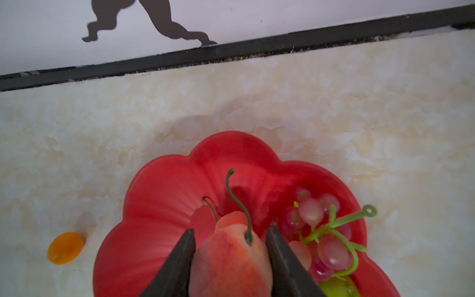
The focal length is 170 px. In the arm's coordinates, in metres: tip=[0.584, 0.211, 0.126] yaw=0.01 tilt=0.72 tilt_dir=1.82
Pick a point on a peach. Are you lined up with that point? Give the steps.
Peach: at (231, 270)
Spot straight below the gripper: (229, 236)
Gap right in the image ~ 0.005 m
Gap up in the image ~ -0.007 m
Image right, in the arm's axes = (cos(yaw), sin(yaw)) = (cos(0.01), sin(0.01)) = (1.000, 0.010)
Image up, in the arm's axes = (-sin(yaw), cos(yaw)) = (-0.010, 1.000)
Move = gap right * image right + gap up * image up = 0.005 * (1.000, 0.010) + (-0.007) * (-0.010, 1.000) = (0.005, -0.007) m
New position = tip + move = (0.584, 0.211) + (0.005, -0.007) = (0.589, 0.204) m
Distance to move = sqrt(0.005**2 + (-0.007)**2) = 0.009 m
Lined up (within 0.02 m)? 0.009 < 0.02, so yes
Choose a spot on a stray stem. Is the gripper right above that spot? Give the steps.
Stray stem: at (248, 235)
Spot straight below the gripper: (229, 236)
Gap right in the image ~ 0.011 m
Gap up in the image ~ 0.003 m
Image right, in the arm's axes = (cos(yaw), sin(yaw)) = (cos(0.01), sin(0.01)) = (1.000, 0.010)
Image up, in the arm's axes = (-sin(yaw), cos(yaw)) = (-0.010, 1.000)
Move = gap right * image right + gap up * image up = 0.011 * (1.000, 0.010) + 0.003 * (-0.010, 1.000) = (0.011, 0.003) m
New position = tip + move = (0.584, 0.211) + (0.011, 0.003) = (0.595, 0.214) m
Distance to move = sqrt(0.011**2 + 0.003**2) = 0.011 m
Lined up (within 0.02 m)? 0.011 < 0.02, so yes
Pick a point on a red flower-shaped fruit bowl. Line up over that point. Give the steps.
Red flower-shaped fruit bowl: at (164, 206)
Spot straight below the gripper: (229, 236)
Gap right in the image ~ -0.090 m
Gap up in the image ~ 0.004 m
Image right, in the arm's axes = (cos(yaw), sin(yaw)) = (cos(0.01), sin(0.01)) = (1.000, 0.010)
Image up, in the arm's axes = (-sin(yaw), cos(yaw)) = (-0.010, 1.000)
Move = gap right * image right + gap up * image up = -0.090 * (1.000, 0.010) + 0.004 * (-0.010, 1.000) = (-0.090, 0.003) m
New position = tip + move = (0.584, 0.211) + (-0.090, 0.003) = (0.494, 0.214) m
Distance to move = sqrt((-0.090)**2 + 0.003**2) = 0.090 m
Already lined up (within 0.02 m)? 0.090 >= 0.02, so no
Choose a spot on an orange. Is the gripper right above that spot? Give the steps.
Orange: at (65, 249)
Spot straight below the gripper: (229, 236)
Gap right in the image ~ -0.218 m
Gap up in the image ~ -0.045 m
Image right, in the arm's axes = (cos(yaw), sin(yaw)) = (cos(0.01), sin(0.01)) = (1.000, 0.010)
Image up, in the arm's axes = (-sin(yaw), cos(yaw)) = (-0.010, 1.000)
Move = gap right * image right + gap up * image up = -0.218 * (1.000, 0.010) + (-0.045) * (-0.010, 1.000) = (-0.218, -0.047) m
New position = tip + move = (0.584, 0.211) + (-0.218, -0.047) = (0.366, 0.164) m
Distance to move = sqrt((-0.218)**2 + (-0.047)**2) = 0.223 m
Lined up (within 0.02 m)? 0.223 >= 0.02, so no
